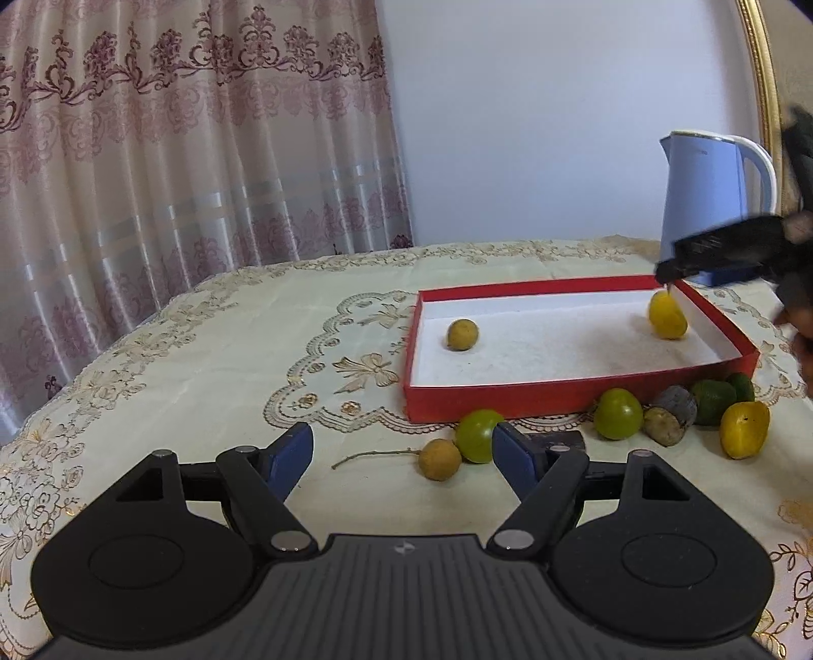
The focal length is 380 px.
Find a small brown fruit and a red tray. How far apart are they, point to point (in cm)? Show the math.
Small brown fruit: at (463, 334), depth ~ 35.1 cm
Red tray: at (569, 401), depth ~ 25.3 cm
Gap across the image ~ 8.1 cm
Depth gap = 35.1 - 25.3 = 9.8 cm
Straight-line distance = sqrt(gap across the image**2 + depth gap**2) = sqrt(8.1**2 + 9.8**2) = 12.7 cm
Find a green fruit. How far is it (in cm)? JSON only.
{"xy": [478, 435], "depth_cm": 22.7}
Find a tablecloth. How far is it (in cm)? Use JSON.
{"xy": [204, 356], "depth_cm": 42.9}
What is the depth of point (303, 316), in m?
0.499
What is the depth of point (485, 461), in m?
0.230
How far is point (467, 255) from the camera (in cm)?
64.1
